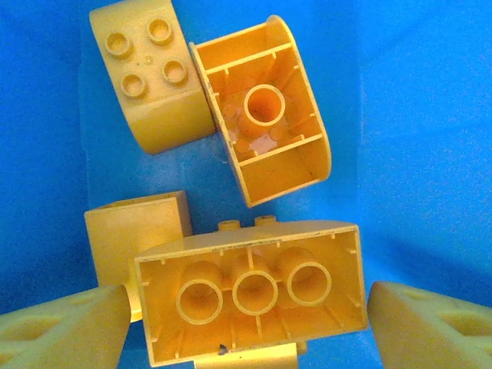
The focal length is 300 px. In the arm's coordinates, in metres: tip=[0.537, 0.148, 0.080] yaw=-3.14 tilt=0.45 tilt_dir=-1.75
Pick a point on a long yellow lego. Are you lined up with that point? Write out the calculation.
Long yellow lego: pixel (246, 300)
Going straight down, the gripper lands at: (250, 298)
Gap right in the image ≈ -0.002 m
Gap up in the image ≈ 0.002 m
Image right, in the arm's axes = (cos(yaw), sin(yaw)) = (cos(-3.14), sin(-3.14)) = (-1.000, -0.002)
Image up, in the arm's axes = (-sin(yaw), cos(yaw)) = (0.002, -1.000)
Move = gap right · image right + gap up · image up = -0.002 · (-1.000, -0.002) + 0.002 · (0.002, -1.000) = (0.002, -0.002) m
Goal = tip + move = (0.537, 0.148) + (0.002, -0.002) = (0.539, 0.146) m
Length of the move = √(0.002² + (-0.002)²) = 0.003 m
Lined up (within 0.02 m)? 0.003 < 0.02, so yes
